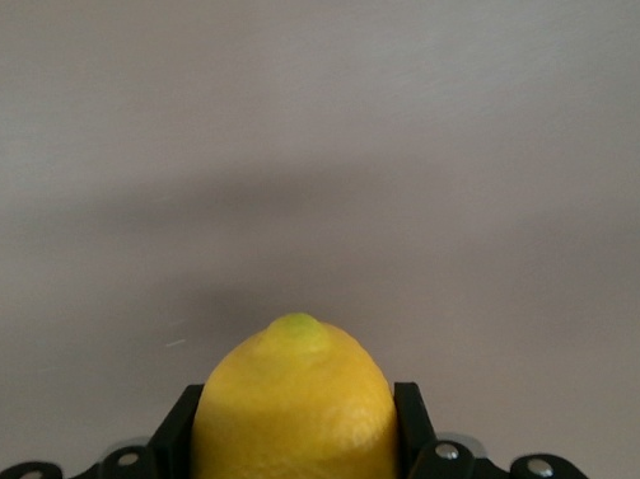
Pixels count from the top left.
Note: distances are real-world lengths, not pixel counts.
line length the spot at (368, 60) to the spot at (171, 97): 12.0 cm
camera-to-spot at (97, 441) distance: 35.9 cm
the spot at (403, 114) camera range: 29.0 cm
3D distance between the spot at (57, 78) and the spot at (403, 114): 21.0 cm
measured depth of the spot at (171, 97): 29.6 cm
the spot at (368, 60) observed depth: 28.4 cm
